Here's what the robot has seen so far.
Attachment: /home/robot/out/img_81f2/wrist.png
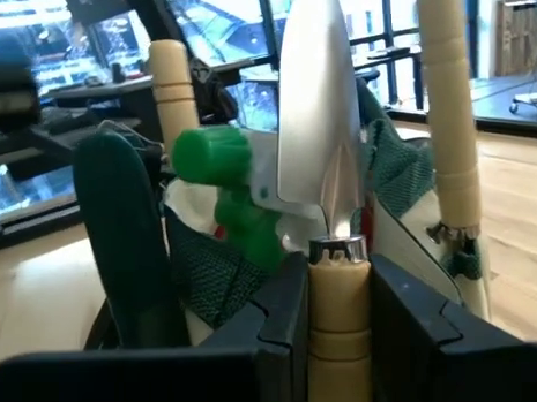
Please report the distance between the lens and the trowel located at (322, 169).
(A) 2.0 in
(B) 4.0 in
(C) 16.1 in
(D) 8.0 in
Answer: (B)
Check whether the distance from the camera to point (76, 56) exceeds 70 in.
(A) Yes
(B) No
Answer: (A)
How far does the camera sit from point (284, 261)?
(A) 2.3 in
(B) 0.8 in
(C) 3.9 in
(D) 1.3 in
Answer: (C)
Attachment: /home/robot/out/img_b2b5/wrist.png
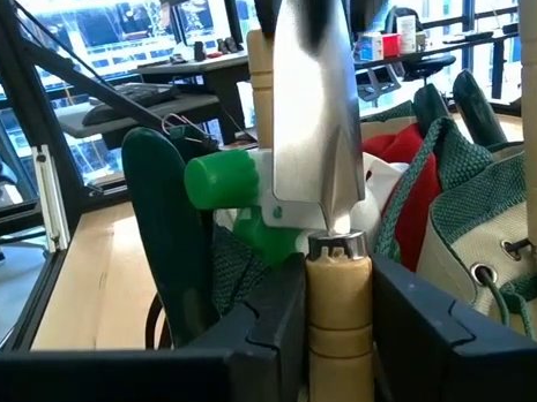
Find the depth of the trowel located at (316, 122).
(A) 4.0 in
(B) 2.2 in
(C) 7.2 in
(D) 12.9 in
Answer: (A)
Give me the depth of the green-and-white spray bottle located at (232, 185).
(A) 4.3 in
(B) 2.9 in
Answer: (A)
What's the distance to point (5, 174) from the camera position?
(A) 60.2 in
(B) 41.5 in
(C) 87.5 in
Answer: (C)
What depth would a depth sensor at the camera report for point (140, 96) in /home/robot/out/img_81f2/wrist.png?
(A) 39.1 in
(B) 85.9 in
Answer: (A)
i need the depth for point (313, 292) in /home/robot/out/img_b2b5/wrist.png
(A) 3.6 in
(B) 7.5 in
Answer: (A)
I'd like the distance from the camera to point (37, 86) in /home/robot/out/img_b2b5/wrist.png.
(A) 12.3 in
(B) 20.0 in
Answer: (B)
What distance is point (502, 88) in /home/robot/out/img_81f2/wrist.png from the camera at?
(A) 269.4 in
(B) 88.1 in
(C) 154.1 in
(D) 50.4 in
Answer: (C)
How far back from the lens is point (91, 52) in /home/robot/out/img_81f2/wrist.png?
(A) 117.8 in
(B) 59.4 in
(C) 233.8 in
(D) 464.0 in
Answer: (A)
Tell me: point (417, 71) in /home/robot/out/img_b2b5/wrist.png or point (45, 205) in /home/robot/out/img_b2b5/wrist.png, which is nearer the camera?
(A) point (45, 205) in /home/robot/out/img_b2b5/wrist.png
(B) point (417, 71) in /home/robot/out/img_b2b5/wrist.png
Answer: (A)
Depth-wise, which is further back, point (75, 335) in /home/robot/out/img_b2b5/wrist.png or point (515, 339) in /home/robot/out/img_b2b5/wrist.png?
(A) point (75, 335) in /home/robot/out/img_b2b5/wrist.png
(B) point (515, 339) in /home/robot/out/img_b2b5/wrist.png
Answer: (A)
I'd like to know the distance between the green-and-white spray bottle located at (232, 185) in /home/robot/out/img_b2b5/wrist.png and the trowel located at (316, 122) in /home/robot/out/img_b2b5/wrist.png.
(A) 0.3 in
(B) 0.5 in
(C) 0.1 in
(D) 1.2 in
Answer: (D)
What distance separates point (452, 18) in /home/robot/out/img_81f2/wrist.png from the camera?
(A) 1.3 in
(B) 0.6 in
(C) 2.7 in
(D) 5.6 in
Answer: (D)
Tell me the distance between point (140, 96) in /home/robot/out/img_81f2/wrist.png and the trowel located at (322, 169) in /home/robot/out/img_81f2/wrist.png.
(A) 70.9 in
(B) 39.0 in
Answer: (B)
